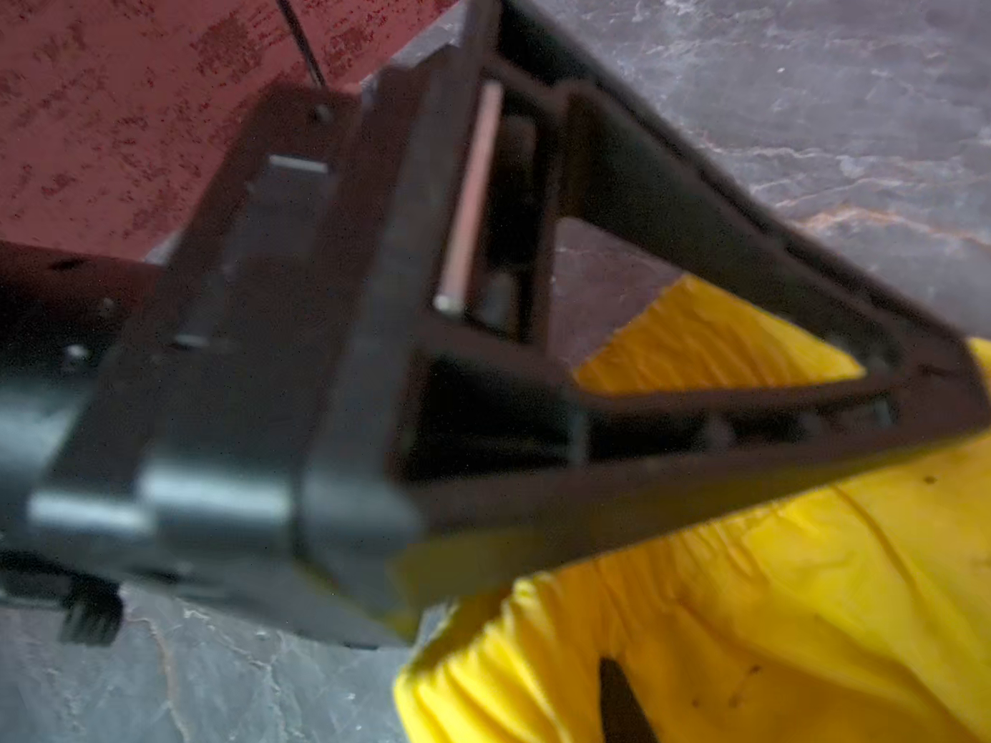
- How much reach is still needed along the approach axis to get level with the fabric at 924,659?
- 0.017 m.
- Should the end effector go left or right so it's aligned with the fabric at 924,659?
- Right.
